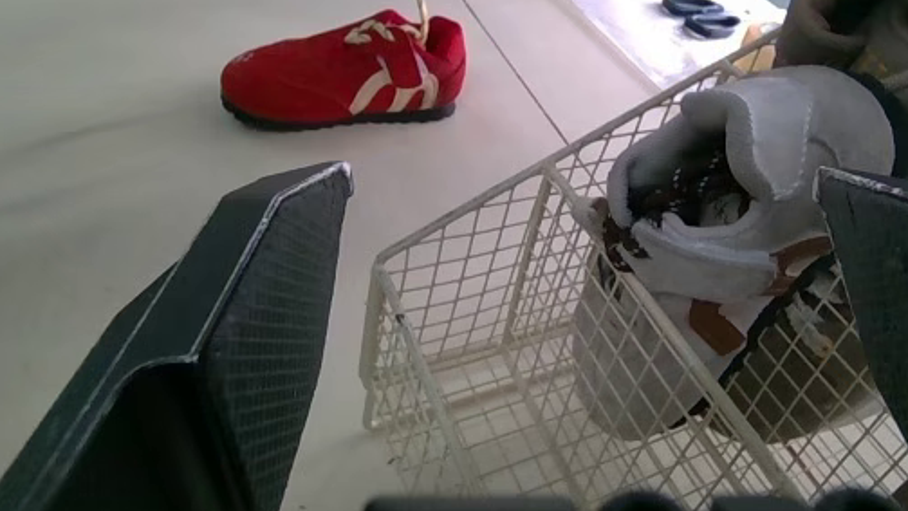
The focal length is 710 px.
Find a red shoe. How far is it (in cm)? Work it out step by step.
Position in the image: (363, 71)
Opposite edges: (223, 78), (464, 62)
Span in the image = sqrt((464 - 223)^2 + (78 - 62)^2) = 242 px
Physical span ≈ 15.6 cm
Distance = focal length * physical span / span in the image = 710 * 15.6 / 242 = 45.8 cm
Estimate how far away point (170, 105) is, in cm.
45.5
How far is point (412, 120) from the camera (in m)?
0.500
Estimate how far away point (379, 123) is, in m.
0.492
